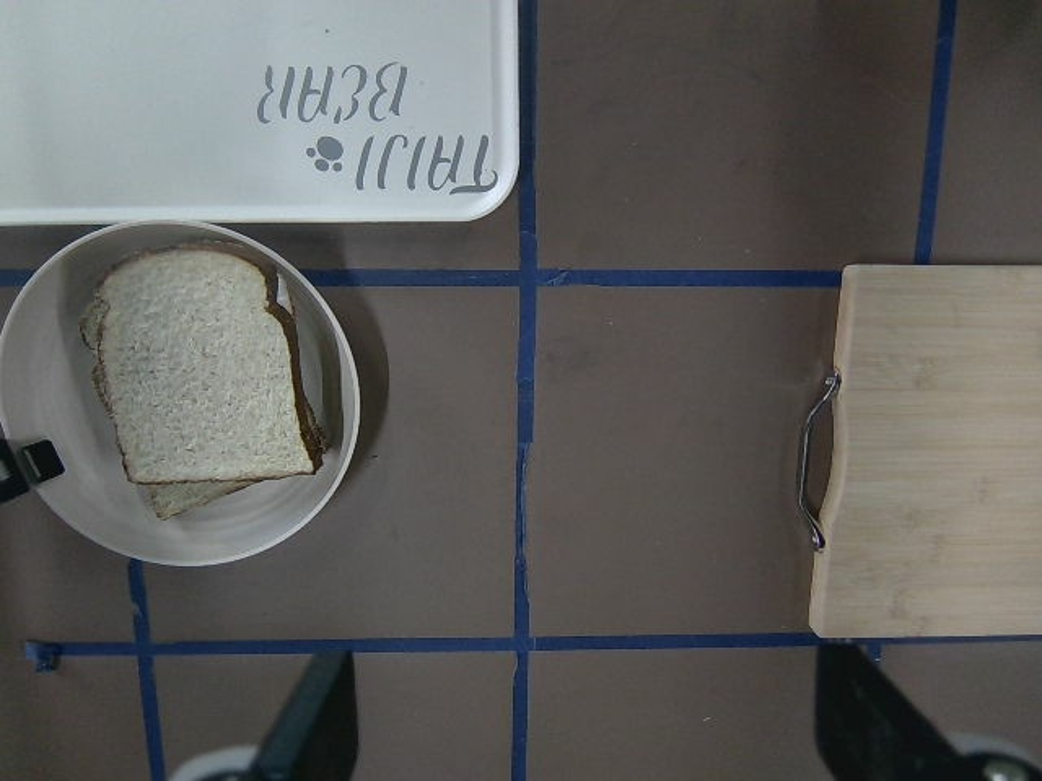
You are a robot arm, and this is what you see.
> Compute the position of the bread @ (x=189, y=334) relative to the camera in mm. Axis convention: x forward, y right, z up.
[417, -184, 31]
